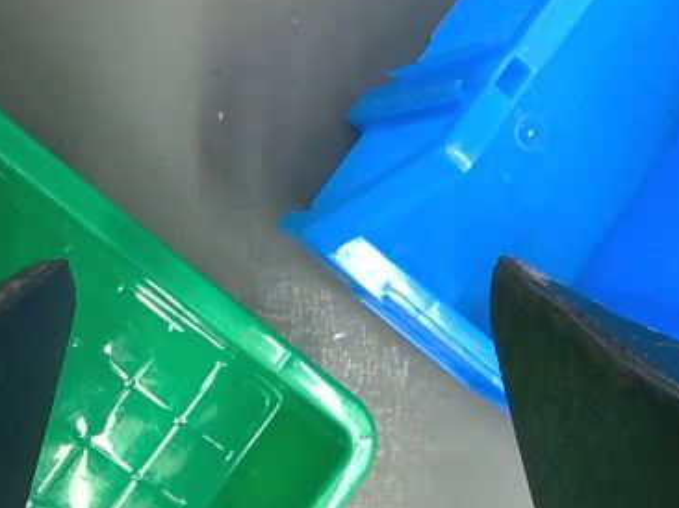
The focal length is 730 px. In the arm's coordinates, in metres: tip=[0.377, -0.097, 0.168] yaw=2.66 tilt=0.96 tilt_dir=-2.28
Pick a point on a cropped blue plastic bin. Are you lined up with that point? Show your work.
Cropped blue plastic bin: at (626, 117)
Going straight down, the gripper lands at: (195, 259)
Error right in the picture ≈ 0.221 m
Error up in the picture ≈ 0.063 m
Picture right, in the arm's axes = (cos(yaw), sin(yaw)) = (cos(2.66), sin(2.66)) = (-0.886, 0.463)
Picture up, in the arm's axes = (-sin(yaw), cos(yaw)) = (-0.463, -0.886)
Move = error right * picture right + error up * picture up = 0.221 * (-0.886, 0.463) + 0.063 * (-0.463, -0.886) = (-0.225, 0.047) m
Target = tip + move = (0.377, -0.097) + (-0.225, 0.047) = (0.152, -0.050) m
Distance to move = sqrt((-0.225)^2 + 0.047^2) = 0.230 m
Lined up (within 0.02 m)? 0.230 >= 0.02, so no
